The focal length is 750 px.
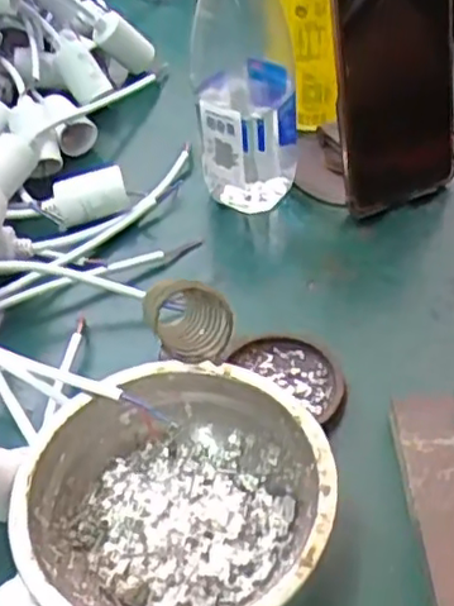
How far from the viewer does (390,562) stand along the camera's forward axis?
317mm

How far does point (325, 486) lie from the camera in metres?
0.30

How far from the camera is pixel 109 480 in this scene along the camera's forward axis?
0.34 meters

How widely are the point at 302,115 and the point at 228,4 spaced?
0.11 m

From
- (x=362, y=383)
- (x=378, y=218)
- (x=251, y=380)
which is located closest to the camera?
(x=251, y=380)

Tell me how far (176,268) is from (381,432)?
16.0cm

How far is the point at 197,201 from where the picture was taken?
48.8cm

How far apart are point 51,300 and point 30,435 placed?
0.12 m

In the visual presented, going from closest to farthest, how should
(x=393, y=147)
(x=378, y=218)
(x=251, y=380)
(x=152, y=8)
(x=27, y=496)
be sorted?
(x=27, y=496) → (x=251, y=380) → (x=378, y=218) → (x=393, y=147) → (x=152, y=8)

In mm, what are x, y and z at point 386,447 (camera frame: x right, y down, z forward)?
(76, 69, 355)

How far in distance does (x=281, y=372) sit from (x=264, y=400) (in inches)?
1.92

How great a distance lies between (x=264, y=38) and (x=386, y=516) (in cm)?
27.1

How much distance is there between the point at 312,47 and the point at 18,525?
338mm

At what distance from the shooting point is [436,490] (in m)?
0.32

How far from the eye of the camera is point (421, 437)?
0.34 m

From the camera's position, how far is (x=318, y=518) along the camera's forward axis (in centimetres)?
29.0

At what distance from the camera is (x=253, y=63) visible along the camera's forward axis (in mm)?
448

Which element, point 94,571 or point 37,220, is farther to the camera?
point 37,220

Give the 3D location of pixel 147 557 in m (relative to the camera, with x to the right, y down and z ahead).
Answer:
(-0.033, 0.105, 0.311)

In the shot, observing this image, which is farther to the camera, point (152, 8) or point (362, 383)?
point (152, 8)

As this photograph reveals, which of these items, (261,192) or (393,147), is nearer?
(261,192)

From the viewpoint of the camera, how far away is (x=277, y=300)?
432mm

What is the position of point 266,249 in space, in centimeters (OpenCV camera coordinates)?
(2.4, -3.2, 45.5)
